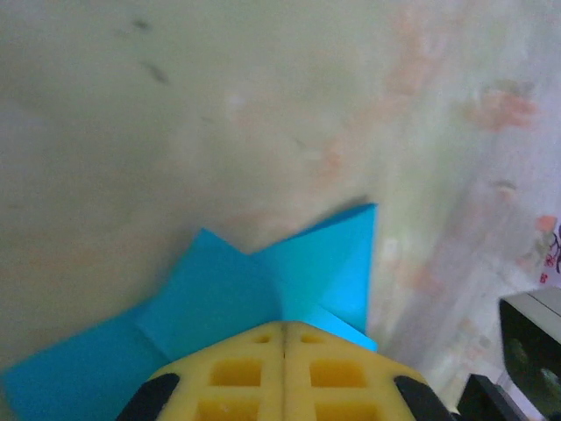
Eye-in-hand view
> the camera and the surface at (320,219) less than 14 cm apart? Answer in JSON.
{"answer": true}
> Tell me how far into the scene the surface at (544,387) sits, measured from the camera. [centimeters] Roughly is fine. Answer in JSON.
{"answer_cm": 13}
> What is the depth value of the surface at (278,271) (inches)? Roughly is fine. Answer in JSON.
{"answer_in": 3}
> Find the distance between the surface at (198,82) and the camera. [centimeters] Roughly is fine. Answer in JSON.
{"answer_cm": 6}
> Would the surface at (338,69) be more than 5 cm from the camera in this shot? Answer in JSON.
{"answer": true}
